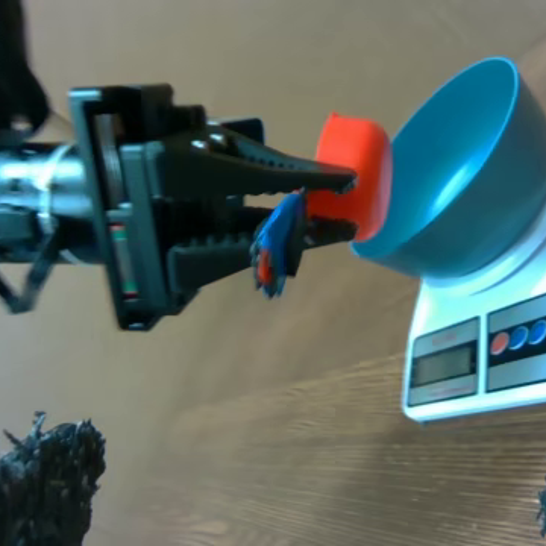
How far is the scale at pixel (508, 343) displaced sideways from the gripper fingers?
[1] right: 10.9 centimetres
[2] left: 10.9 centimetres
[1]
how far forward along the gripper's axis is the orange scoop at pixel (354, 143) relative to the finger tips
[1] 15.8 centimetres
[2] 8.0 centimetres
[1]
How much more forward travel do the fingers need to be level with the scale at pixel (508, 343)?
[1] 13.0 centimetres
[2] 18.7 centimetres
[3] 9.0 centimetres
[4] 6.2 centimetres
[2]
Which way, up or down in its own camera frame, should the end effector shift to point directly at the orange scoop at pixel (354, 143)?
[1] down
[2] up
[2]
